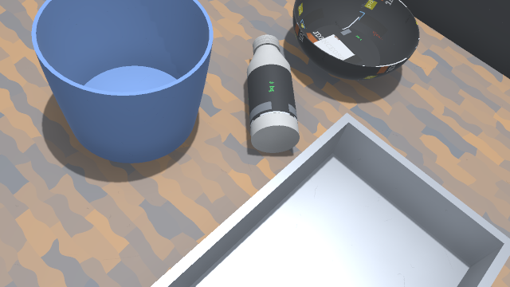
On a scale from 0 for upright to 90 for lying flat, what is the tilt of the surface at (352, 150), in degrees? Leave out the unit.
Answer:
0
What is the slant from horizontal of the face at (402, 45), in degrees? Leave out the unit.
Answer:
61
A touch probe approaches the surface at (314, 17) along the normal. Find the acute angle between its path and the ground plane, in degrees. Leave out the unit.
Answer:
42
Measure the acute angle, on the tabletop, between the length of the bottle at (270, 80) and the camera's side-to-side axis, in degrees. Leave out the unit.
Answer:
87
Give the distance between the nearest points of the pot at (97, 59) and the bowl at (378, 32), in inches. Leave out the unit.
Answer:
4.6
